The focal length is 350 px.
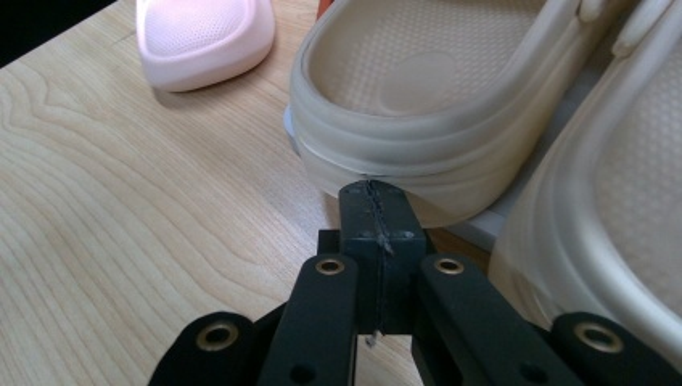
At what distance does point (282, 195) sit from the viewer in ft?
0.54

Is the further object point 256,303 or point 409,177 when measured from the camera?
point 256,303

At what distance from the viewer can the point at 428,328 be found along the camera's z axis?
0.07m

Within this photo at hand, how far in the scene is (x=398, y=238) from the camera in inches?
2.97

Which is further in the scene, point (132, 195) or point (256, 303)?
point (132, 195)

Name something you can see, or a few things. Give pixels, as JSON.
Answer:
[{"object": "beige clog", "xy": [419, 103]}]

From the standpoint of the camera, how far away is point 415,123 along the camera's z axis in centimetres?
8.6

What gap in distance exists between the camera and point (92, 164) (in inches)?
7.89

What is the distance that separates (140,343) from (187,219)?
56 mm

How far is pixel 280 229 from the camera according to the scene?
155mm

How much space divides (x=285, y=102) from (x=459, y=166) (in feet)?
0.40

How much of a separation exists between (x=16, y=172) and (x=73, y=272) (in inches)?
3.87

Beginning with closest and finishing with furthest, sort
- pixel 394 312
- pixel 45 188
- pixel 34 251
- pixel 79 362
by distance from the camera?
pixel 394 312 → pixel 79 362 → pixel 34 251 → pixel 45 188

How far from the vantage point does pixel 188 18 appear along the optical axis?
21.3cm

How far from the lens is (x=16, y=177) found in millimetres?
206

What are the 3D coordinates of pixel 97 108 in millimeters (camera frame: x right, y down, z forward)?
(-163, -56, 232)

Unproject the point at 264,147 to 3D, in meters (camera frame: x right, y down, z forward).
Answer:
(-0.040, -0.024, 0.185)
